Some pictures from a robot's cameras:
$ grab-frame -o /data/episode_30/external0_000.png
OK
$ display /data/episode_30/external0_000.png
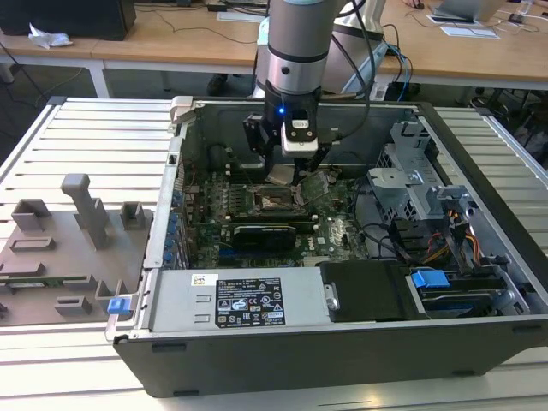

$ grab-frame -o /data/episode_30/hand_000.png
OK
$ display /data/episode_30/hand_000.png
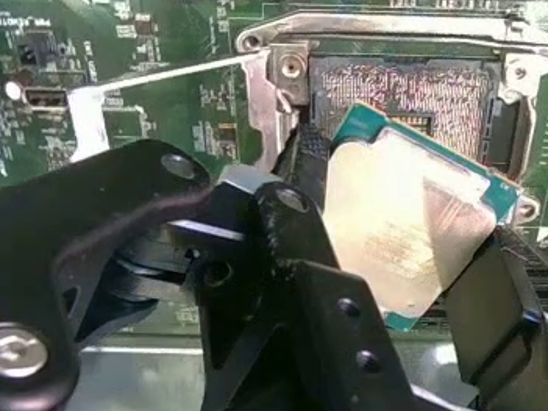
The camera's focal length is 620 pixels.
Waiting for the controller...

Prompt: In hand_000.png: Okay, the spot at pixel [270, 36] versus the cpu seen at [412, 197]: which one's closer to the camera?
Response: cpu seen at [412, 197]

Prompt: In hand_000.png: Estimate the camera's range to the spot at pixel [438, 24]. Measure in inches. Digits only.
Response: 7.2

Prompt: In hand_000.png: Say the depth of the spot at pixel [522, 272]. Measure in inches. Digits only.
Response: 5.1

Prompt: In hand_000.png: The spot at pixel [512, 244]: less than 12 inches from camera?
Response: yes

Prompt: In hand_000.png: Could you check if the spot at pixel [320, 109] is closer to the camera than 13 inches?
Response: yes

